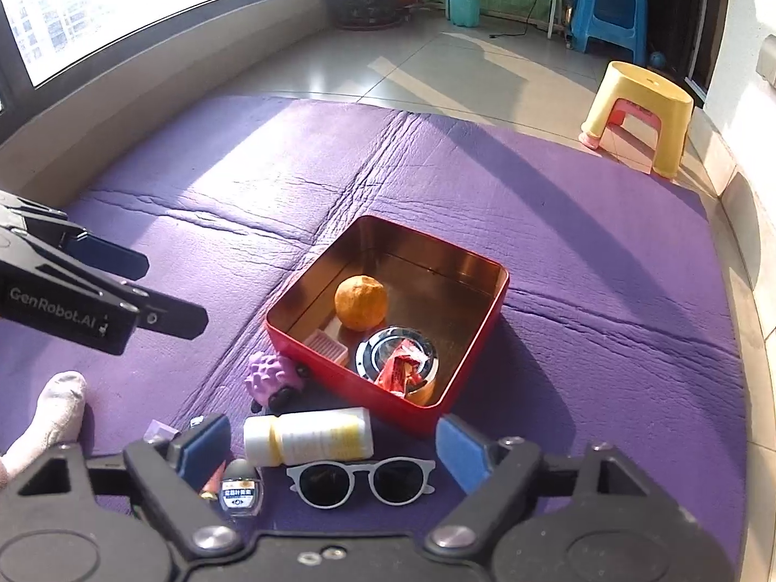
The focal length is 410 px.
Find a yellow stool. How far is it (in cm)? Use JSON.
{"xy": [631, 89], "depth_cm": 53.2}
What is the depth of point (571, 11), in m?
1.097
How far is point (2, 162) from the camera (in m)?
0.606
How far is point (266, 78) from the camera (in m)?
1.010
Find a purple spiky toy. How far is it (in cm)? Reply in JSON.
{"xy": [272, 382], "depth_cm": 35.3}
